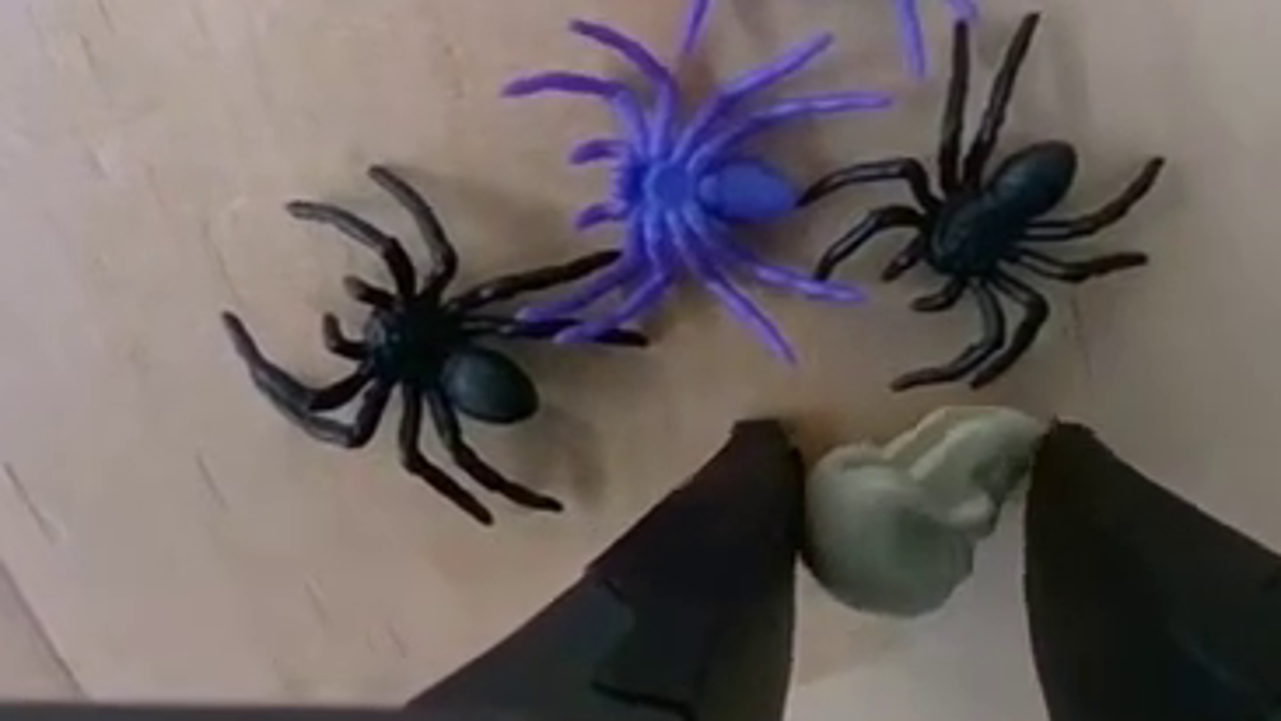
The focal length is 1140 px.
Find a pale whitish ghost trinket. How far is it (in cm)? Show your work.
Location: (901, 495)
Opposite edges: (841, 599), (962, 407)
Span in pixels = sqrt((962 - 841)**2 + (599 - 407)**2) = 227 px
Real span ~ 2.0 cm
Depth = focal length * real span / span in pixels = 1140 * 2.0 / 227 = 10.0 cm
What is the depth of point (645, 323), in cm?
9.8
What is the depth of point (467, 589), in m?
0.102
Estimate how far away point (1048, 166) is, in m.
0.097
